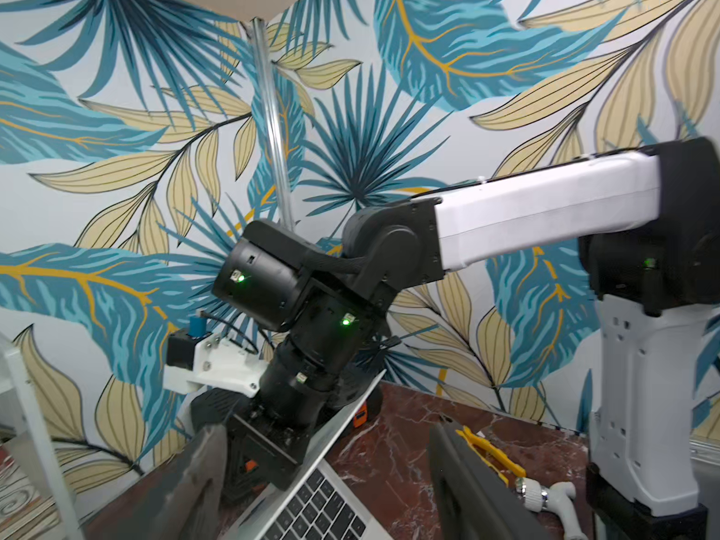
**Question:** how much to move the arm left or right and up or down so it lines up with the laptop
**Answer:** left by 9mm; down by 369mm

**Question:** For this image, determine the depth of the laptop.
**Answer:** 408mm

